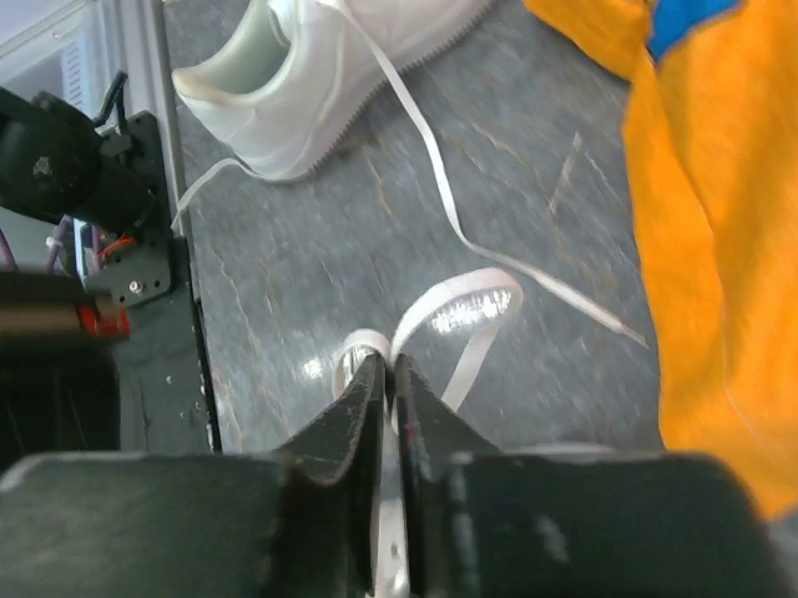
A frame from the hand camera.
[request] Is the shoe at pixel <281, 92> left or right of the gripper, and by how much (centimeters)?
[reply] Close to 7.6cm to the left.
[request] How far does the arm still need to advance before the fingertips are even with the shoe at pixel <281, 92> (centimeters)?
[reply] Approximately 24.6cm.
